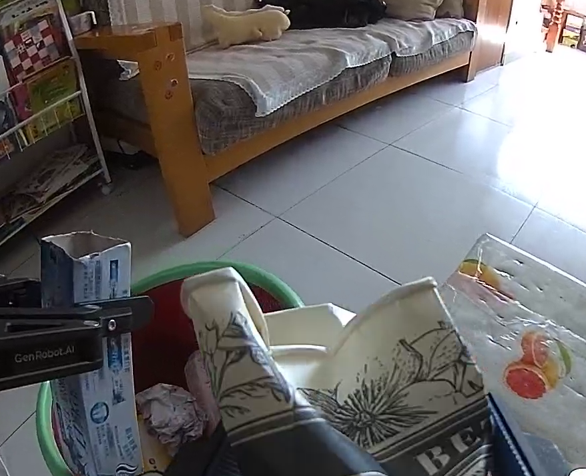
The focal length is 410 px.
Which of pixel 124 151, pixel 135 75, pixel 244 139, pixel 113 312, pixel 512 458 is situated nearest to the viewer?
pixel 512 458

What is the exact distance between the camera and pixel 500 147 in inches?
59.31

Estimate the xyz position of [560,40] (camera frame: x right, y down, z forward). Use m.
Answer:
(2.764, -2.326, 3.447)

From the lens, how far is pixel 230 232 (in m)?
1.18

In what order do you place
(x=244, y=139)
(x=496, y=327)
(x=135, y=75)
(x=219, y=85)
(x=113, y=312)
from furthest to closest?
(x=135, y=75)
(x=244, y=139)
(x=219, y=85)
(x=496, y=327)
(x=113, y=312)

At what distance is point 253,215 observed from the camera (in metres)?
1.23

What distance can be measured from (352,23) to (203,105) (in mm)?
908

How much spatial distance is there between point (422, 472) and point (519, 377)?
0.28 m

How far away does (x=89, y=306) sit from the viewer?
179mm

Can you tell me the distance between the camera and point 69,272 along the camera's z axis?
0.598 ft

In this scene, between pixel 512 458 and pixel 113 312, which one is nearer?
pixel 512 458

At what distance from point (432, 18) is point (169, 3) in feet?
4.06

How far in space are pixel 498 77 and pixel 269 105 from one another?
1.88m

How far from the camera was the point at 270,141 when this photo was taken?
49.80 inches

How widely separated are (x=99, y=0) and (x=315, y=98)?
861mm

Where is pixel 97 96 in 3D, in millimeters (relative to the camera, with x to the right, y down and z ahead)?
(-769, -557, 1395)

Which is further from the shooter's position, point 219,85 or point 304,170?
point 304,170

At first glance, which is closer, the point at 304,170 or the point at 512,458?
the point at 512,458

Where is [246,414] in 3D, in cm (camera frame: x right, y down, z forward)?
(-1.0, 3.4, 7.5)

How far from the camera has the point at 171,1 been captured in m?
1.29

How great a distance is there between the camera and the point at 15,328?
0.13m

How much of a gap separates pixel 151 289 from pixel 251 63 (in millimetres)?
976

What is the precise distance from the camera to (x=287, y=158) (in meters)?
1.48
